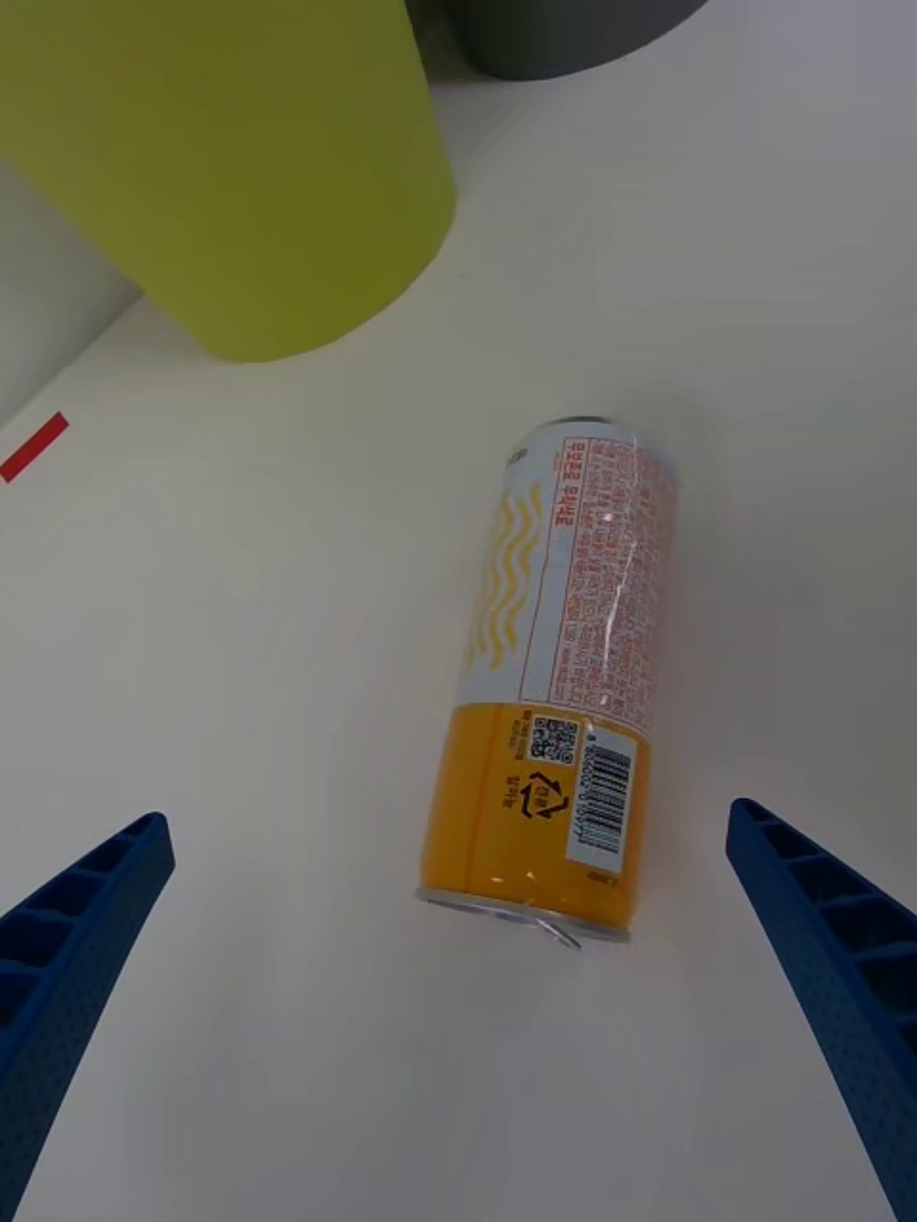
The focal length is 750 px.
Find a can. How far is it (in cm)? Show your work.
Location: (562, 688)
Opposite edges: (464, 661), (652, 693)
Size in pixels = sqrt((652 - 464)**2 + (693 - 661)**2) = 191 px
Physical size ~ 4.8 cm
Distance = focal length * physical size / size in pixels = 750 * 4.8 / 191 = 18.8 cm
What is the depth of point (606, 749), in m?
0.175
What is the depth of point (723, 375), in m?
0.259
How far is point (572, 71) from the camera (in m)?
0.370
